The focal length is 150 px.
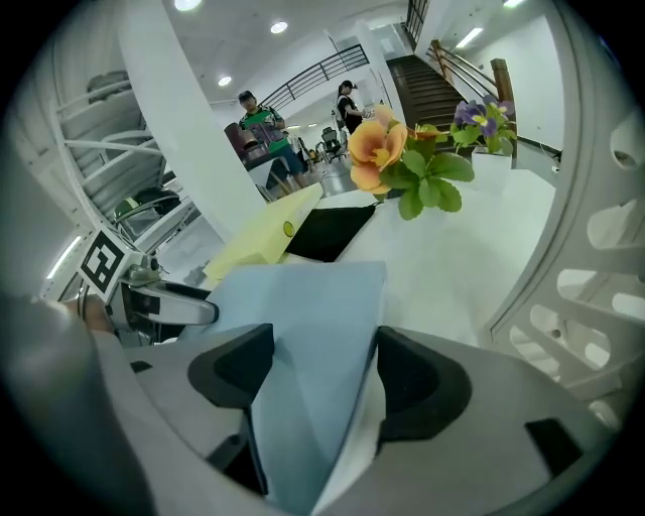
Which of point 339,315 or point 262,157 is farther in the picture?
point 262,157

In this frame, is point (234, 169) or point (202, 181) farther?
point (234, 169)

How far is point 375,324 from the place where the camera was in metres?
0.08

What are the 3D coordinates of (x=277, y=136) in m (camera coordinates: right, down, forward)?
(-0.533, -1.325, 1.470)

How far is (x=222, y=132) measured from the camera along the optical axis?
1.820ft

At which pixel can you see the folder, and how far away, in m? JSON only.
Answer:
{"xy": [301, 324], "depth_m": 0.099}

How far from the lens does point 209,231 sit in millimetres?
770

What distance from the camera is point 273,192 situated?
5.542 ft

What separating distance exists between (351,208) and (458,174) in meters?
0.22

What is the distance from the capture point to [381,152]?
0.342 ft

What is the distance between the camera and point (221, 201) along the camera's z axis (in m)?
0.62

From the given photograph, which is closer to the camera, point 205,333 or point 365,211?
point 205,333

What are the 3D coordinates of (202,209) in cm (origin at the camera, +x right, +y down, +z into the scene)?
(-62.1, -21.8, 64.2)

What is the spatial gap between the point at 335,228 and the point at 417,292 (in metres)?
0.17

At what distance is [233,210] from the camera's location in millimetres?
673

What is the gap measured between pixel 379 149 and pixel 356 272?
0.330ft

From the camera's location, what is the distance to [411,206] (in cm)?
11.6

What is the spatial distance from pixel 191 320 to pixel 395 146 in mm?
242
